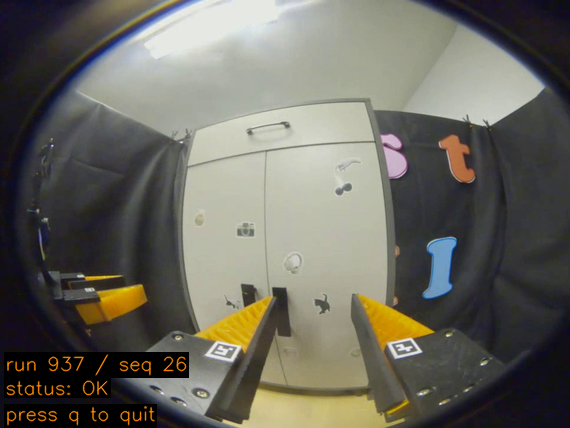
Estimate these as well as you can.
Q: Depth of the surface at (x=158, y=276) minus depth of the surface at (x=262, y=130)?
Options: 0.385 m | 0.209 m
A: 0.209 m
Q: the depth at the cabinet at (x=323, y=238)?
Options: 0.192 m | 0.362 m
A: 0.362 m
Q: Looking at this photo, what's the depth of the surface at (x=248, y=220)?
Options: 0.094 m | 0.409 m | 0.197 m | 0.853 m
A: 0.409 m
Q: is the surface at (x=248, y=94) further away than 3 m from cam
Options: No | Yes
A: No
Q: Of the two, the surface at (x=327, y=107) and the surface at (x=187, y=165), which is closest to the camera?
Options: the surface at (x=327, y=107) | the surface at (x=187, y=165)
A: the surface at (x=327, y=107)
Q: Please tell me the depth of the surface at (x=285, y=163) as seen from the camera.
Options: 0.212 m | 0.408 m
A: 0.408 m
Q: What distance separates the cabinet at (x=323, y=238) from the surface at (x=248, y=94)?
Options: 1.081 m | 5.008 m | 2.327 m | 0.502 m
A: 2.327 m
